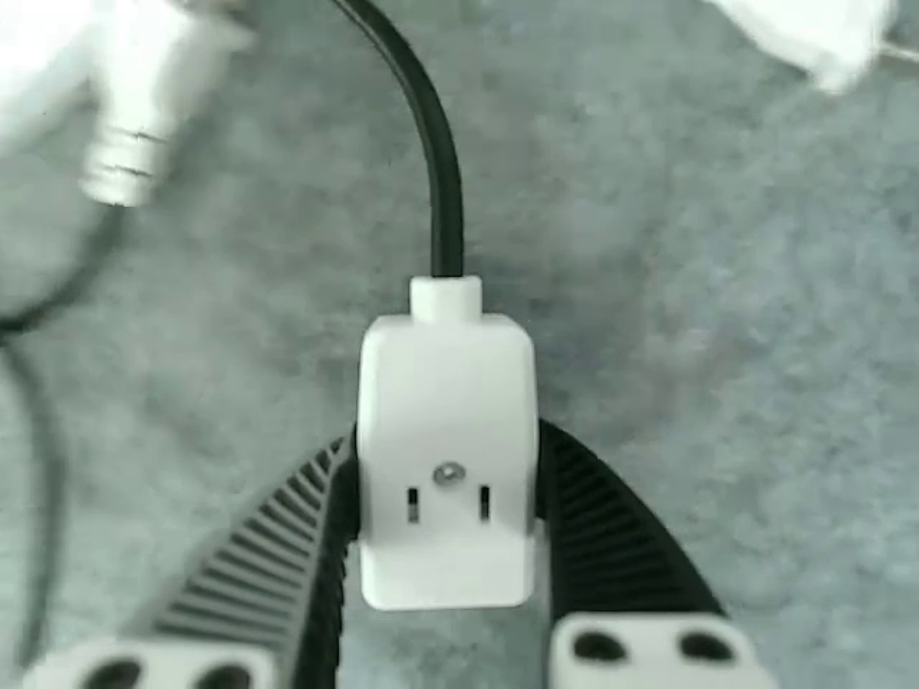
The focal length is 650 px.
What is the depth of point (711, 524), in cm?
13.2
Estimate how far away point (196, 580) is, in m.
0.085
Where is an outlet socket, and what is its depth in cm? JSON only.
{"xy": [447, 404], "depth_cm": 10.9}
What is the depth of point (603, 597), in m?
0.083
